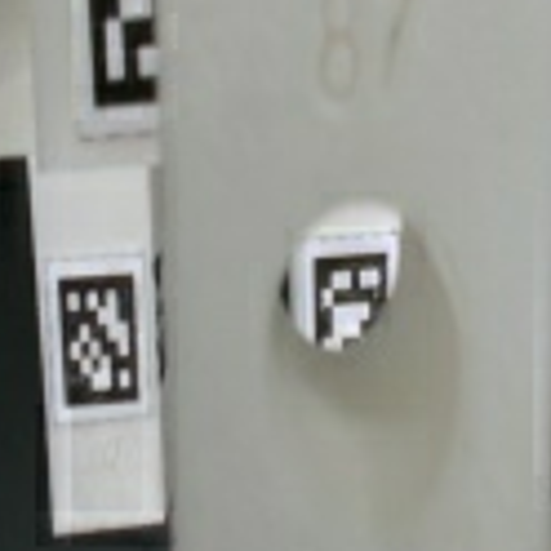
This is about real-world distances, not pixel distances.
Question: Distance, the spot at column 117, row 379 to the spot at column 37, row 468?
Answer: 5.1 centimeters.

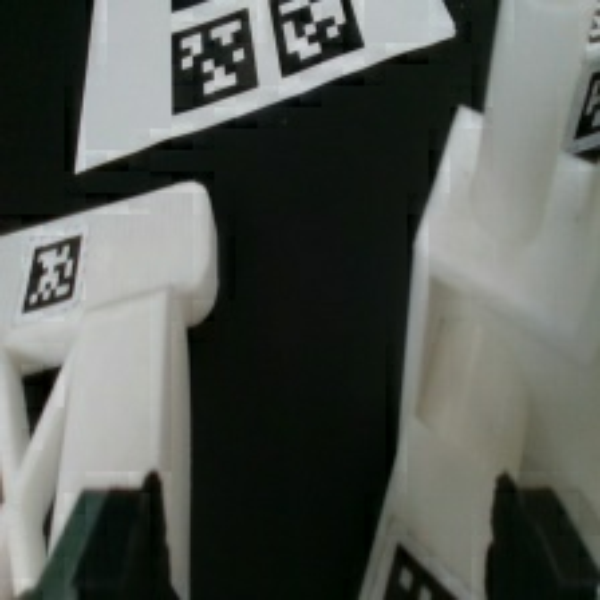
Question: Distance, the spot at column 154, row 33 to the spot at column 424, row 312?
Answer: 22.4 centimeters.

